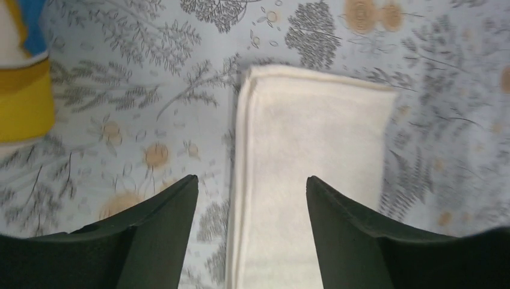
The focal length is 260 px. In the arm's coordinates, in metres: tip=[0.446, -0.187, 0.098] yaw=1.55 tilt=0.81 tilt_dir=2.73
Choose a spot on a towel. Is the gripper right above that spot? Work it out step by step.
Towel: at (314, 114)
Where the gripper would land: (216, 156)
Offset right in the picture ≈ 0.096 m
Offset up in the picture ≈ 0.037 m
Picture right, in the arm's axes = (cos(yaw), sin(yaw)) = (cos(1.55), sin(1.55)) = (0.021, 1.000)
Picture up, in the arm's axes = (-sin(yaw), cos(yaw)) = (-1.000, 0.021)
Move = offset right × picture right + offset up × picture up = 0.096 × (0.021, 1.000) + 0.037 × (-1.000, 0.021) = (-0.035, 0.097) m
New position = tip + move = (0.446, -0.187) + (-0.035, 0.097) = (0.411, -0.090) m
Length of the move = √((-0.035)² + 0.097²) = 0.103 m
Lined up (within 0.02 m)? 0.103 ≥ 0.02, so no
